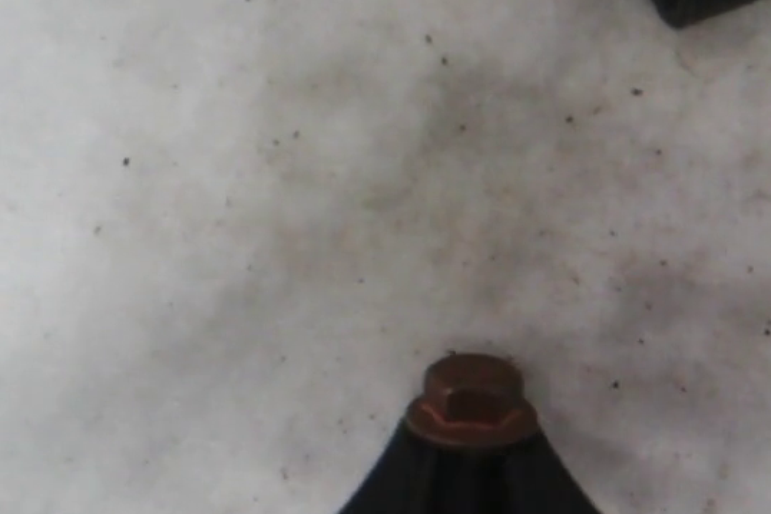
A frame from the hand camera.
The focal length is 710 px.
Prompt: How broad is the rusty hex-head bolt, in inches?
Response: 0.7 in

